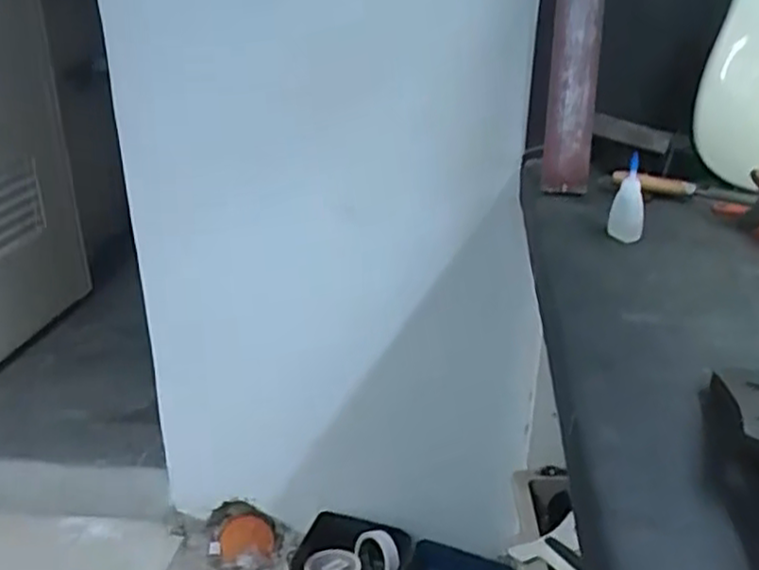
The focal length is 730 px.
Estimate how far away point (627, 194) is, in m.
0.712
